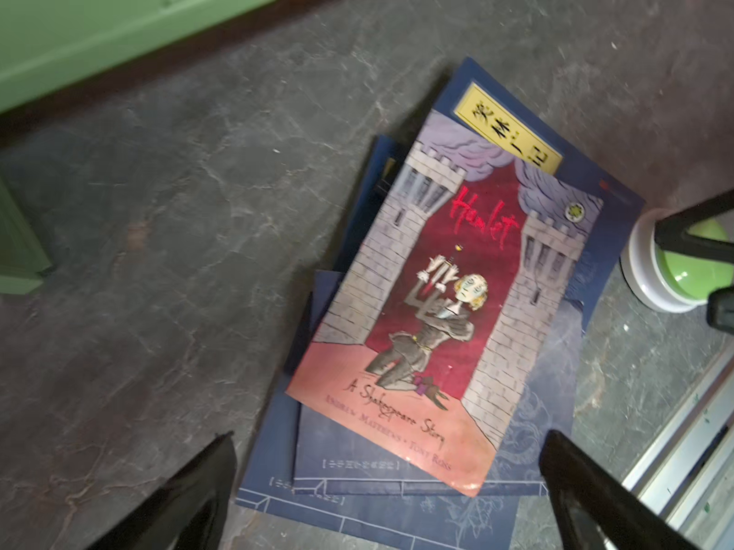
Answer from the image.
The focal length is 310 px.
In this image, the depth of pixel (x=278, y=184) is roughly 0.23 metres.
The distance from the camera to pixel (x=455, y=513) is 0.21 metres.
Pixel (x=660, y=33) is at a depth of 0.30 metres.
The depth of pixel (x=123, y=237) is 0.22 metres.
The straight-line distance between pixel (x=660, y=33) and pixel (x=455, y=513) is 0.47 metres.
The camera is separated from pixel (x=692, y=224) by 0.18 metres.
Pixel (x=194, y=326) is at a depth of 0.22 metres.
In camera coordinates, pixel (x=557, y=196) has a depth of 0.20 metres.
